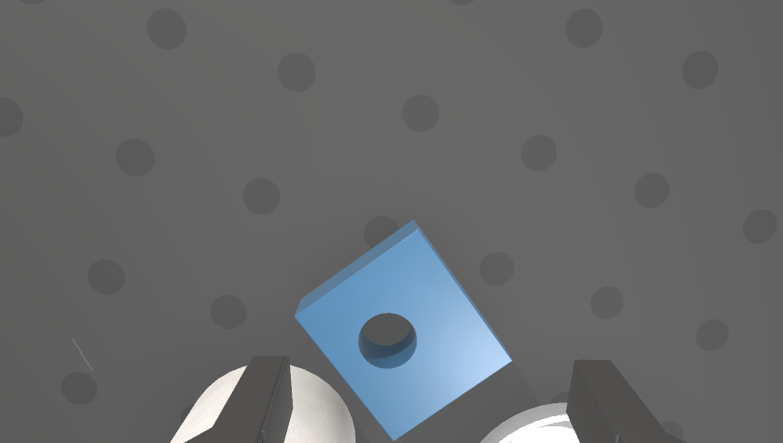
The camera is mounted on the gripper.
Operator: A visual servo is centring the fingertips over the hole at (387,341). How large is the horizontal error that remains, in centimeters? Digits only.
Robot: 2.5
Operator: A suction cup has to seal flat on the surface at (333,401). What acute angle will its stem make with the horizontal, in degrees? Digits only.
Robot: 0
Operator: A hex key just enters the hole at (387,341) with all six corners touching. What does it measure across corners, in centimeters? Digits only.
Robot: 2.4
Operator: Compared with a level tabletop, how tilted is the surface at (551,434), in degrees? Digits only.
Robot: 0
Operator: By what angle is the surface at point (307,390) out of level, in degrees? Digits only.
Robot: 90
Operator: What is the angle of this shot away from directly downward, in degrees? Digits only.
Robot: 10
